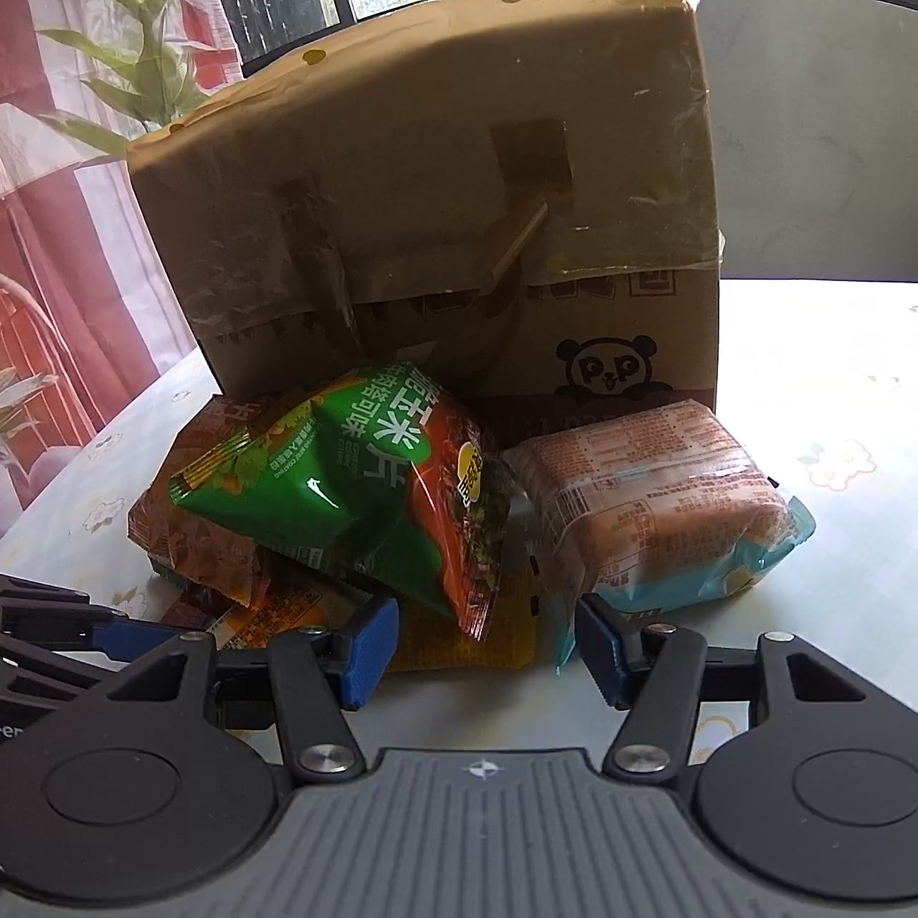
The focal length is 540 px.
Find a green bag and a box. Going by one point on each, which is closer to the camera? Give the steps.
Green bag: pixel (345, 480), depth ≈ 18.3 cm
Box: pixel (459, 214), depth ≈ 20.9 cm
Comparison: 18.3 < 20.9
Closer: green bag
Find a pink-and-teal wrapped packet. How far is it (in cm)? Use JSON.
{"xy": [651, 503], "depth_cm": 18.3}
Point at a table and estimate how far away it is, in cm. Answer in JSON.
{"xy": [881, 574], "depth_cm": 17.7}
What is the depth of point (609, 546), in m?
0.176
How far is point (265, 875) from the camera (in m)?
0.036
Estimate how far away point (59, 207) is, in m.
0.425
